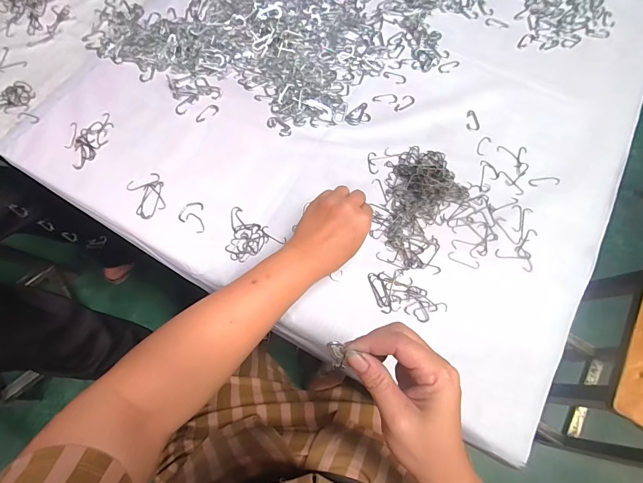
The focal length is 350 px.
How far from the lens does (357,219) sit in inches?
14.47

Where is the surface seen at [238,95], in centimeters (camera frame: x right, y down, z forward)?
(-12.4, -21.7, 52.0)

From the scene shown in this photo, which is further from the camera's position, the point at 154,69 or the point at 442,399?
the point at 154,69

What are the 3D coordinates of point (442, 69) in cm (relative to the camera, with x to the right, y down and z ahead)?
(18.8, -26.8, 54.4)

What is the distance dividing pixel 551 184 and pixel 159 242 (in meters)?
0.522

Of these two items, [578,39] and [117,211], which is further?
[578,39]

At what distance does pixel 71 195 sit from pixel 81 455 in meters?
0.362

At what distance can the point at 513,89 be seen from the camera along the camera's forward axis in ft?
1.741

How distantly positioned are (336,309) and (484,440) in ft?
0.686

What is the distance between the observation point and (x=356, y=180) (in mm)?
475

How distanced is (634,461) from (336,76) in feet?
3.492

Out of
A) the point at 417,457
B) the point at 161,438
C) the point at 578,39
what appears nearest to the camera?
the point at 417,457

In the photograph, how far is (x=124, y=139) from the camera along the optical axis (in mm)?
496

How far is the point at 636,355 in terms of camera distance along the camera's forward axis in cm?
56.1

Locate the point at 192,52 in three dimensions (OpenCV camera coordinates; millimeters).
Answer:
(-196, -286, 531)

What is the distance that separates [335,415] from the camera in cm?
44.5

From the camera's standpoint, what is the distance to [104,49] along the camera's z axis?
0.543m

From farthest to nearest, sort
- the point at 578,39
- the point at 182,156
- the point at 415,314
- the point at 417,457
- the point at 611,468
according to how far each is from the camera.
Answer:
the point at 611,468
the point at 578,39
the point at 182,156
the point at 415,314
the point at 417,457

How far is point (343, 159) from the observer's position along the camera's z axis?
0.487 metres

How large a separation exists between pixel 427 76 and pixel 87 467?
1.950 ft

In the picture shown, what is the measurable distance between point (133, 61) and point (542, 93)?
0.624m

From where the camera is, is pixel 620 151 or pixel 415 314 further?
pixel 620 151

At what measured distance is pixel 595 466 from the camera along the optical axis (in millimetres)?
1076
